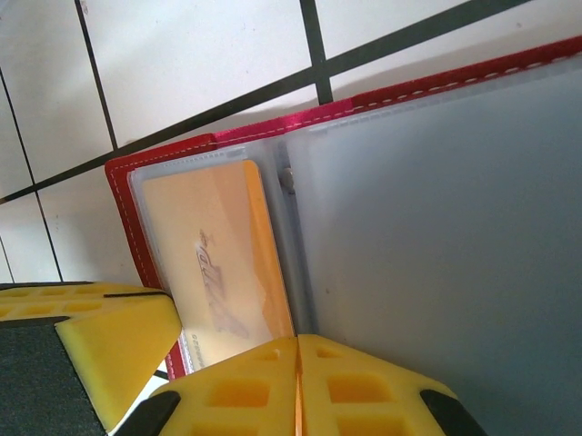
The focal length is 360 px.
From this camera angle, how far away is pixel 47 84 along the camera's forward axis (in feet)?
0.551

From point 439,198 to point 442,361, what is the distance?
1.40 inches

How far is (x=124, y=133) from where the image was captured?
13.8cm

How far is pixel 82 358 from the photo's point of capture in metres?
0.097

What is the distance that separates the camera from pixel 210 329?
0.382 ft

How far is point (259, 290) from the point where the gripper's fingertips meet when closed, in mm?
19

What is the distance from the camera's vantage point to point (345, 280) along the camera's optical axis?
84mm

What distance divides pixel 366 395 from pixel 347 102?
61 mm

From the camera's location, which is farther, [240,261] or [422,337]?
[240,261]

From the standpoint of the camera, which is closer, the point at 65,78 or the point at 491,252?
the point at 491,252

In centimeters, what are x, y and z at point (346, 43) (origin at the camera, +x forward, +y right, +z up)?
(7.9, 1.2, 3.9)

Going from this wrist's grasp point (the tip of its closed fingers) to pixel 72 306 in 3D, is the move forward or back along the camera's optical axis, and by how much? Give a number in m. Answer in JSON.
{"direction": "forward", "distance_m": 0.019}

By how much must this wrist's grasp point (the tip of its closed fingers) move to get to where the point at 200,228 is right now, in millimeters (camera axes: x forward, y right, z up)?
(12, -29, 32)

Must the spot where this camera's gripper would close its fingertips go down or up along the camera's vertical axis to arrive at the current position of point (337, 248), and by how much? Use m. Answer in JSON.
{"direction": "up", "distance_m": 0.028}

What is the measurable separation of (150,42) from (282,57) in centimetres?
5.6

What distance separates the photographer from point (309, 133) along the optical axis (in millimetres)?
79

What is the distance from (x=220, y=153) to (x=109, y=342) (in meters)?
0.064

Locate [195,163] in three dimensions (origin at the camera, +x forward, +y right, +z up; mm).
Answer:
(102, -27, 17)

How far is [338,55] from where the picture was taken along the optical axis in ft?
0.263

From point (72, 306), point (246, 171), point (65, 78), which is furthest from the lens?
point (65, 78)

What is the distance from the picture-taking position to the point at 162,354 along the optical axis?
0.121 meters

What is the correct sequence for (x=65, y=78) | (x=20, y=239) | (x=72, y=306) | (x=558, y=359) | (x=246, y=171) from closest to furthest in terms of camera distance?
(x=558, y=359) → (x=246, y=171) → (x=72, y=306) → (x=65, y=78) → (x=20, y=239)

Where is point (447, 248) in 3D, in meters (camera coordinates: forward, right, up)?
(0.069, 0.030, -0.005)

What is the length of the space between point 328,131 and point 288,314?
4.7 cm

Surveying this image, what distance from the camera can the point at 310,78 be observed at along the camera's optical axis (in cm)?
8.6
